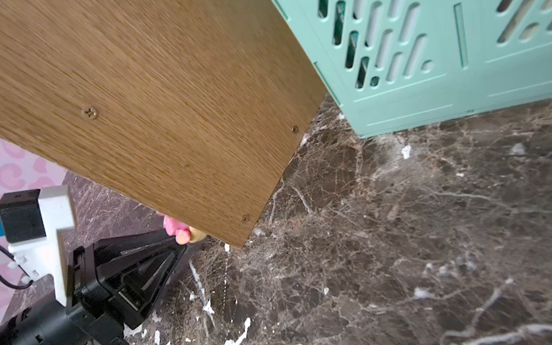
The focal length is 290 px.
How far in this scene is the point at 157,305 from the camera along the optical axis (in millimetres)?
324

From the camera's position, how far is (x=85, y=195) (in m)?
0.60

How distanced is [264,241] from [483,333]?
175 mm

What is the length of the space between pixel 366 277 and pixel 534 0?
0.555ft

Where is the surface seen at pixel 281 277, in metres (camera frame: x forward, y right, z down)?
(0.246, 0.005, 0.086)

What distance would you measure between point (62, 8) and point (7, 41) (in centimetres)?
3.0

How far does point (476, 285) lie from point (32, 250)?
316 mm

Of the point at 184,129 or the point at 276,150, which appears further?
the point at 276,150

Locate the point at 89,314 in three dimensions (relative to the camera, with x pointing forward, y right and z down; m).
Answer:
(0.233, -0.156, 0.112)

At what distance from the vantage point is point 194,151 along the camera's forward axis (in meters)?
0.22

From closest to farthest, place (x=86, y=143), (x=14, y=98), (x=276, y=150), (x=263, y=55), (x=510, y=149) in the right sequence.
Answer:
(x=14, y=98) → (x=86, y=143) → (x=510, y=149) → (x=263, y=55) → (x=276, y=150)

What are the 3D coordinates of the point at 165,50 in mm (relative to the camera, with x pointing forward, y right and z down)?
(192, -71, -71)

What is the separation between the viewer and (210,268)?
0.982 ft

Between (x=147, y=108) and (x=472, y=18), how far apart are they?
190mm

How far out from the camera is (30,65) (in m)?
0.15

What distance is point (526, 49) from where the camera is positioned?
0.17m

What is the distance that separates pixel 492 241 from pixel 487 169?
0.150 ft

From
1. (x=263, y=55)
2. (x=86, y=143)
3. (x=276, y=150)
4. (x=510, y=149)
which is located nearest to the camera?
(x=86, y=143)

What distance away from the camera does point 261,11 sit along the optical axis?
23.9cm

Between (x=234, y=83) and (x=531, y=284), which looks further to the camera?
(x=234, y=83)

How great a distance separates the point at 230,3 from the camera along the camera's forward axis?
8.62 inches

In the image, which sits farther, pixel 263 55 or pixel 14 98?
pixel 263 55

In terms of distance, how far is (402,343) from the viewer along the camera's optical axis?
0.573ft
